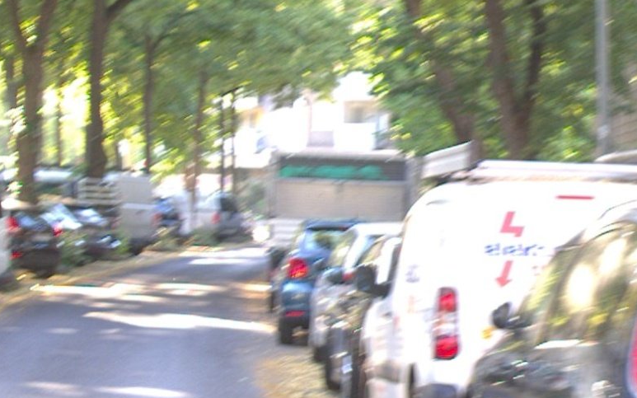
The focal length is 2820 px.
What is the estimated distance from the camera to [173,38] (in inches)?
3084

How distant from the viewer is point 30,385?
26.3 m

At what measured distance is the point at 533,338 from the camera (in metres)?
13.8

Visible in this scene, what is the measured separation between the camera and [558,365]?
42.6 feet

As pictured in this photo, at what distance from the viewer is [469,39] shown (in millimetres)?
57356

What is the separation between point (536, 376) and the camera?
43.9 feet

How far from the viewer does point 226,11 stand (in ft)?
234

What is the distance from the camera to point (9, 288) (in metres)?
41.3
